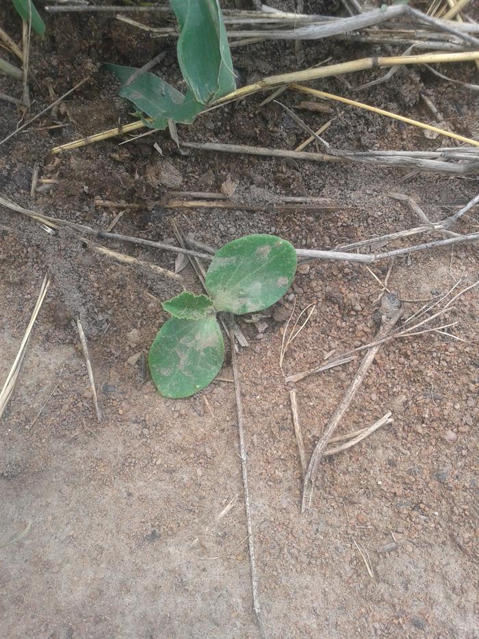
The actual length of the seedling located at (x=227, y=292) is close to 11.0 cm.
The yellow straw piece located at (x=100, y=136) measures 0.4 cm across.
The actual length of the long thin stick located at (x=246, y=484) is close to 17.1 cm.
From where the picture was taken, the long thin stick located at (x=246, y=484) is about 37.2 cm away.
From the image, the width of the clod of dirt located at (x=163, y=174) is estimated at 2.2 cm.
